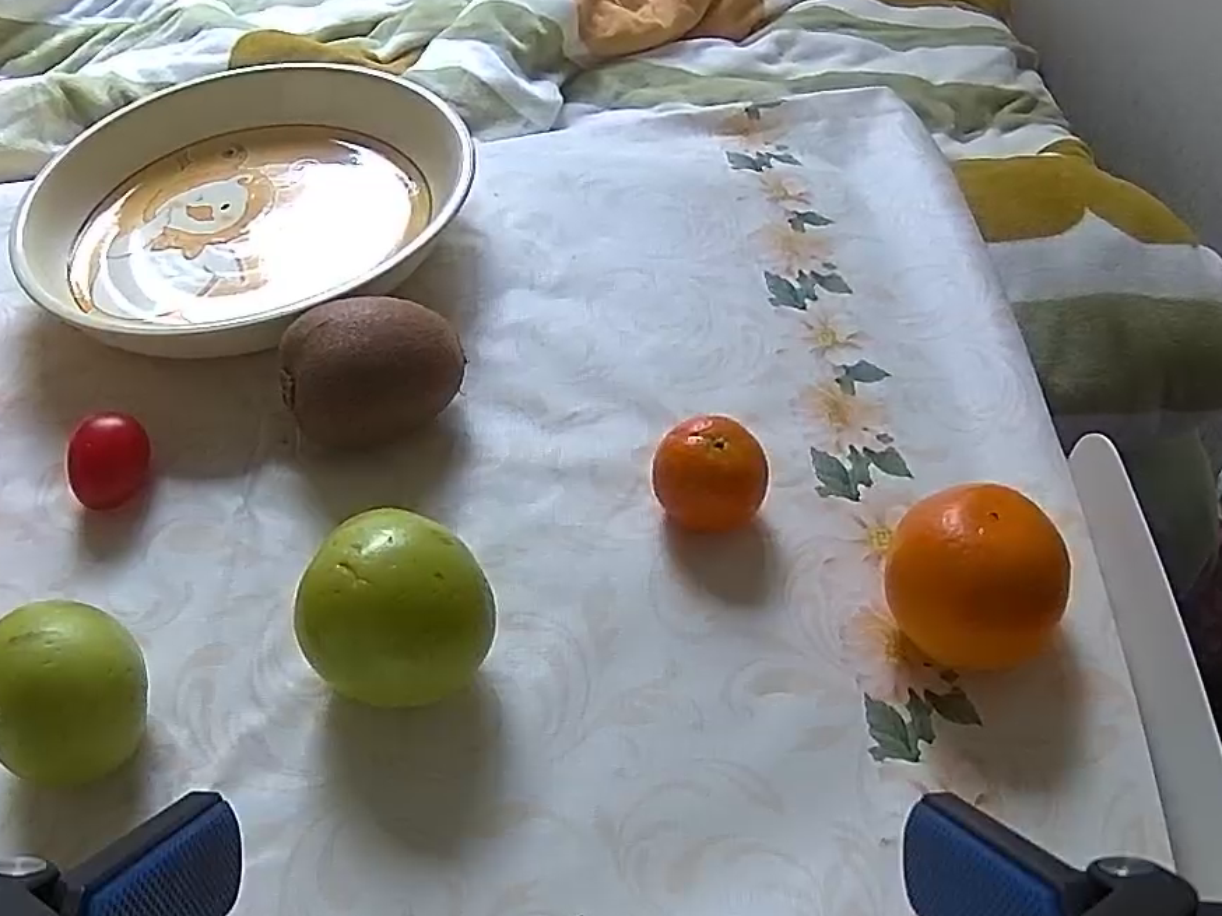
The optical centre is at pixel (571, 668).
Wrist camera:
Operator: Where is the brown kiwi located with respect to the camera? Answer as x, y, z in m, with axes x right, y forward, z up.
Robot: (-0.062, 0.322, 0.062)
